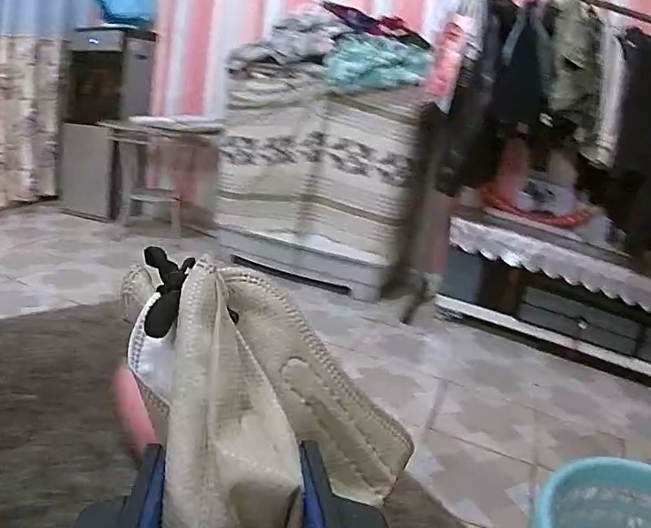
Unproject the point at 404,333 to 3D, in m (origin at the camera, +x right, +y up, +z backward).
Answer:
(0.282, -0.239, -1.914)

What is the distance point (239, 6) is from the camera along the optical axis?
8.257 ft

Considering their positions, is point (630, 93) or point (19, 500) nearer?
point (19, 500)

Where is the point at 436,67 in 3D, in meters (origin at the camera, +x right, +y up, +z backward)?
(0.409, 0.693, -1.834)

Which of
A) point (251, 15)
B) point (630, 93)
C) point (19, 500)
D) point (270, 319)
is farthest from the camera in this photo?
point (251, 15)

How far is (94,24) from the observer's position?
2.618 m

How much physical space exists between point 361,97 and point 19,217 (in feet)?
5.959

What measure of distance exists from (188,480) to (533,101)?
1922mm

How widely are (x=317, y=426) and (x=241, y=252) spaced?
2.149 m

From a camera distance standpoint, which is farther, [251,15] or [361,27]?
[251,15]

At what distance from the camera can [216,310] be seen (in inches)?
4.93

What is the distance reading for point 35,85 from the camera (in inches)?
98.91

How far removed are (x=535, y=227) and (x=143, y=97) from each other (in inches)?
78.90

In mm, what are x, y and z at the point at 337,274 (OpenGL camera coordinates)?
(47, -39, -2156)

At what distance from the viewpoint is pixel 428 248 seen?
226.6 cm

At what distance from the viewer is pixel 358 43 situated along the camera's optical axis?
200.2 centimetres

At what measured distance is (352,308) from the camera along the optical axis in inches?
80.82

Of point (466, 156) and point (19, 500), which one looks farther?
point (466, 156)

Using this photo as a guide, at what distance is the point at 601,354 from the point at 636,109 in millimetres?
907

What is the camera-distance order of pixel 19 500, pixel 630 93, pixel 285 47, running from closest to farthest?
pixel 19 500 < pixel 630 93 < pixel 285 47

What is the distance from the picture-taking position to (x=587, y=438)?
4.703ft

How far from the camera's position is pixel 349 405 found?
0.145 m

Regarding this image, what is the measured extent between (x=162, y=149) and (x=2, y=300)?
1.262m
